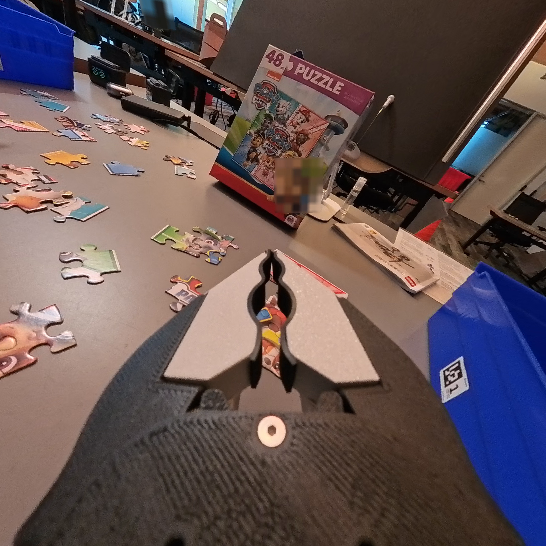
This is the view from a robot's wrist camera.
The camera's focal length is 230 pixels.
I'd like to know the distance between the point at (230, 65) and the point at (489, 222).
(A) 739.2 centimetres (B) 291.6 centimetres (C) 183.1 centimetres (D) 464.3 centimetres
D
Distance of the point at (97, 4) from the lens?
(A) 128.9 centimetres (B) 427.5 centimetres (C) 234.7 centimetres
C
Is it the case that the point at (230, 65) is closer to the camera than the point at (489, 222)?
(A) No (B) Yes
B
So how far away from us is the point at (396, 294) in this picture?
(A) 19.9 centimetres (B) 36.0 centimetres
B
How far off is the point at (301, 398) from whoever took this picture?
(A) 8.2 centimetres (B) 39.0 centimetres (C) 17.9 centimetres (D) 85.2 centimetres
C
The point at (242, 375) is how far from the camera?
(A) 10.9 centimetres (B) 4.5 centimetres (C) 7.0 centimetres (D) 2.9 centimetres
C
